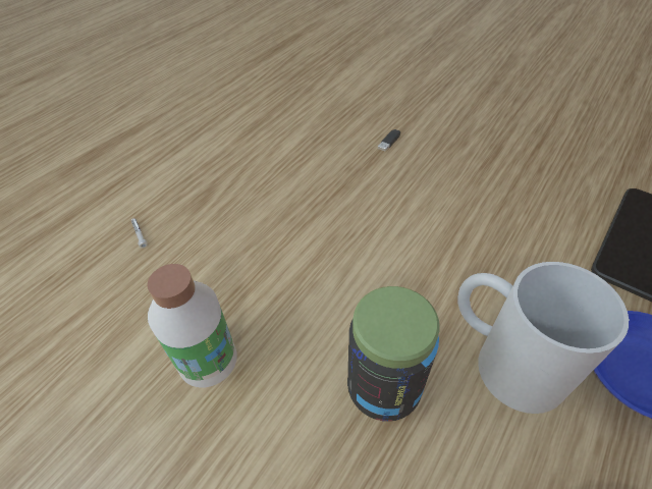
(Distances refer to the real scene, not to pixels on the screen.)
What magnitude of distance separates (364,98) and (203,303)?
0.472 meters

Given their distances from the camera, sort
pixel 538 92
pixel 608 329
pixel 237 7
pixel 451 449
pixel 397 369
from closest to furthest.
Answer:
1. pixel 397 369
2. pixel 608 329
3. pixel 451 449
4. pixel 538 92
5. pixel 237 7

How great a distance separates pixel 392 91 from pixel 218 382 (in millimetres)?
515

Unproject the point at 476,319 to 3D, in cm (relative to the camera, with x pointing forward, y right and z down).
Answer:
(38.9, 13.2, 6.6)

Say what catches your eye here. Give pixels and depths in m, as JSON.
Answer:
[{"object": "plug", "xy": [389, 140], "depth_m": 0.600}, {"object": "mug", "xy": [558, 313], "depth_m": 0.368}, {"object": "jar", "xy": [391, 351], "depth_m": 0.285}, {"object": "bottle", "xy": [191, 326], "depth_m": 0.322}]

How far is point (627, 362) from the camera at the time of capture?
0.388 meters

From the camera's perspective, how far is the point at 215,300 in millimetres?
342

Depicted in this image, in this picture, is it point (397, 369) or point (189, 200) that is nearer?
point (397, 369)

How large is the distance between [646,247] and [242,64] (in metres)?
0.645

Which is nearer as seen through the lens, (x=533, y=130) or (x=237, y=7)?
(x=533, y=130)

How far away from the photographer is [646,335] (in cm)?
39.8

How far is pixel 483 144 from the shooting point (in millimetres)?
603

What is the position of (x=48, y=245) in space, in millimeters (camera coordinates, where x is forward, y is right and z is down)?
(500, -313, 1)

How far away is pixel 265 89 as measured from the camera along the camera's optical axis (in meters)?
0.710

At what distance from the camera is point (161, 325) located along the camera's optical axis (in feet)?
1.053

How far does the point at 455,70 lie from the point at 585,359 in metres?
0.574

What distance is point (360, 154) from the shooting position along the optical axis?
0.595 metres

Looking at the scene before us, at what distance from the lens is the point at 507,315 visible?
32.4 centimetres
